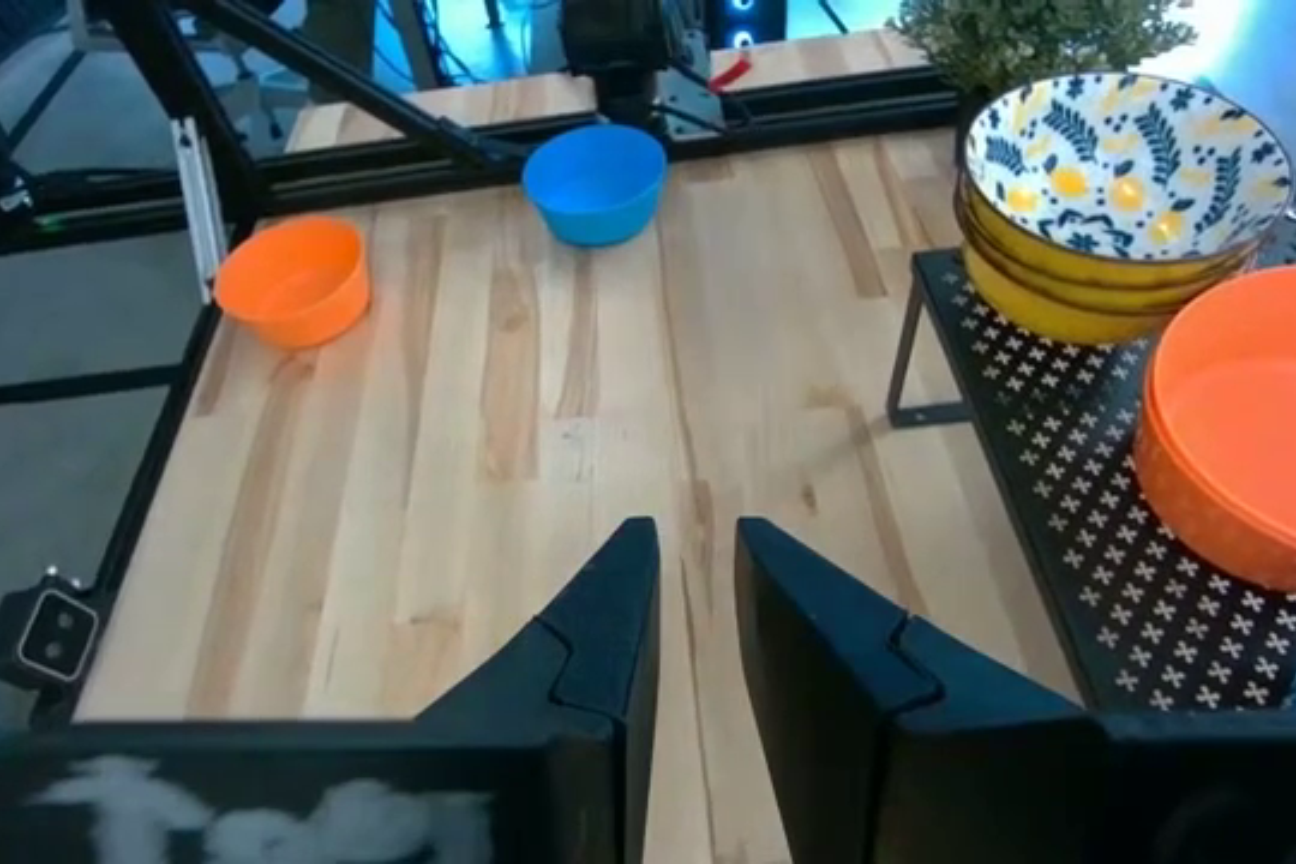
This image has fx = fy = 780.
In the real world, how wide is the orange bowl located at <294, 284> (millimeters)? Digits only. 110
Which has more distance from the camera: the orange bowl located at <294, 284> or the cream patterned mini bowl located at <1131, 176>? orange bowl
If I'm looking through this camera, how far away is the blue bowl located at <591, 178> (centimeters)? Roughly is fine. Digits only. 67
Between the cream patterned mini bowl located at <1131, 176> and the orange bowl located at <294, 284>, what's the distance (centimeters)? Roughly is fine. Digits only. 59
